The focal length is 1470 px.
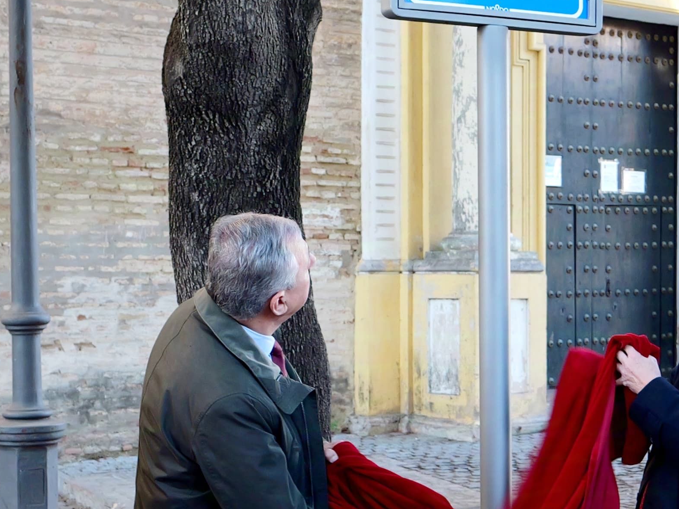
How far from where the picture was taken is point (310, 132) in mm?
12397

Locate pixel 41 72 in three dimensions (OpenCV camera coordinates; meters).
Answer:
(-2.19, -1.35, 11.27)

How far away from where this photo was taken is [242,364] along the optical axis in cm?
335

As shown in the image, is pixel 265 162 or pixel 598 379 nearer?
pixel 598 379

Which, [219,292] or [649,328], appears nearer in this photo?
[219,292]

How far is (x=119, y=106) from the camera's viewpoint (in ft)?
38.0

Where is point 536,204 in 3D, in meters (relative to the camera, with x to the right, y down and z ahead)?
(1.79, -0.46, 13.29)

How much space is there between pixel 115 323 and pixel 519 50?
4300mm

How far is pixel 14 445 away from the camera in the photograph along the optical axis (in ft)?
24.5

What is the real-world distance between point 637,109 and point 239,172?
964 cm

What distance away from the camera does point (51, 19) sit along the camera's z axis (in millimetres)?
11260

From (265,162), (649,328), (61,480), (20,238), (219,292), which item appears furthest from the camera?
(649,328)

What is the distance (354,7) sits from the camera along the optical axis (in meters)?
12.6

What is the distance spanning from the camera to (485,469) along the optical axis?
3679 millimetres

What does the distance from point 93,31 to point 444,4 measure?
8300mm

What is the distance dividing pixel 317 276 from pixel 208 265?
29.3 ft

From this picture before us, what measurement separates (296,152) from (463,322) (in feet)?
21.6

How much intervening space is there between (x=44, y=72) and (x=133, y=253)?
1521 millimetres

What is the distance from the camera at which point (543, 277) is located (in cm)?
1299

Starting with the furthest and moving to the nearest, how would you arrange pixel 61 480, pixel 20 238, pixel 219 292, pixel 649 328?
pixel 649 328
pixel 61 480
pixel 20 238
pixel 219 292

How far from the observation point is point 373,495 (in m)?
3.84

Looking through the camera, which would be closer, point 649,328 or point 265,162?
point 265,162

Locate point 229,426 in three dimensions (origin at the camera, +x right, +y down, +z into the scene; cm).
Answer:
(-24, 38, 327)
